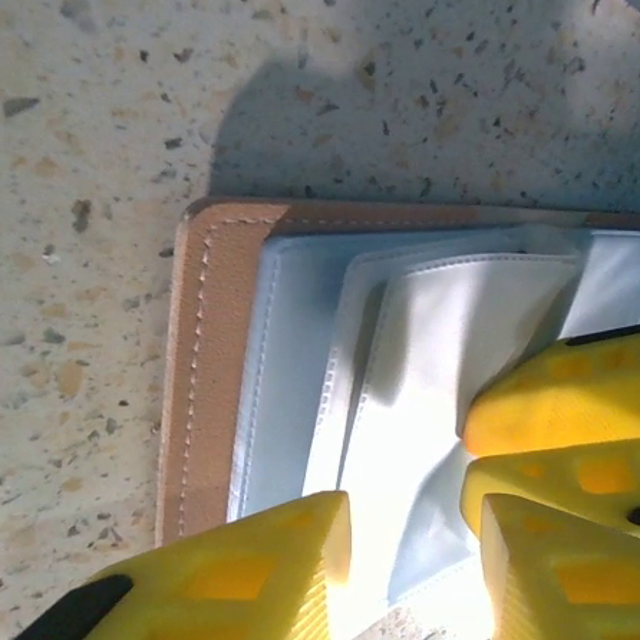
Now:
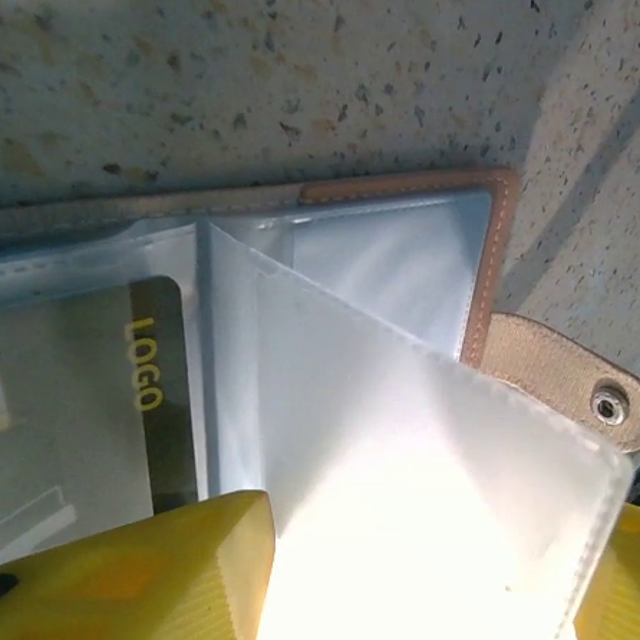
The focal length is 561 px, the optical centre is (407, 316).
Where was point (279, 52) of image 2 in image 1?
[598, 127]
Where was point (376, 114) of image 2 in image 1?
[627, 173]
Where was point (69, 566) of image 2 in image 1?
on the gripper
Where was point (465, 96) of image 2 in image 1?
out of view
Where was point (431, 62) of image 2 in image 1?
out of view
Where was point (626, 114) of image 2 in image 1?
out of view
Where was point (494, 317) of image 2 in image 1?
out of view
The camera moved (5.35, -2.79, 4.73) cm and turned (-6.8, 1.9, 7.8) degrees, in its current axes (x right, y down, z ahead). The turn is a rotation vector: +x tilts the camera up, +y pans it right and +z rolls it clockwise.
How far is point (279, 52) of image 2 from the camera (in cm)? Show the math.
Same point in image 1: (598, 127)
Lens distortion: small
Corrected for the turn = (598, 127) rotated by (6.8, -1.9, -7.8) degrees = (554, 27)
Parallax in x = 554 - 279 = 275 px
Pixels from centre = 554 - 407 = 147 px
Depth = (focal length * move right - pixels from centre * move ahead) / parallax = (561 * 5.35 - 147 * 4.73) / 275 = (3001.35 - 695.31) / 275 = 2306.04 / 275 = 8.4 cm
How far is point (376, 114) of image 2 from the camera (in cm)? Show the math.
Same point in image 1: (627, 173)
Lens distortion: small
Corrected for the turn = (627, 173) rotated by (6.8, -1.9, -7.8) degrees = (588, 73)
Parallax in x = 588 - 376 = 212 px
Pixels from centre = 588 - 407 = 181 px
Depth = (focal length * move right - pixels from centre * move ahead) / parallax = (561 * 5.35 - 181 * 4.73) / 212 = (3001.35 - 856.13) / 212 = 2145.22 / 212 = 10.1 cm
